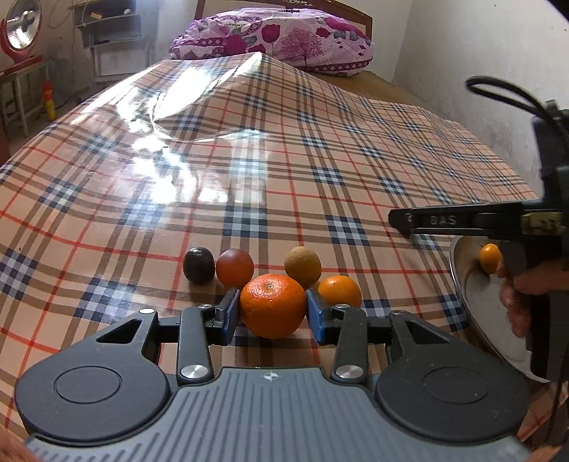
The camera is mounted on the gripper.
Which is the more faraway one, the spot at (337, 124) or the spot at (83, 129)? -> spot at (337, 124)
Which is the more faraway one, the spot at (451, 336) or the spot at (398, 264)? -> spot at (398, 264)
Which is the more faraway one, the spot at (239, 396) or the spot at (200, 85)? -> spot at (200, 85)
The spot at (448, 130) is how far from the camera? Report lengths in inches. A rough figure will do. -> 25
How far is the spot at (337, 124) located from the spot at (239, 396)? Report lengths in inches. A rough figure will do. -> 20
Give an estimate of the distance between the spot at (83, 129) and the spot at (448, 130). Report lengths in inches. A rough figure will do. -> 34
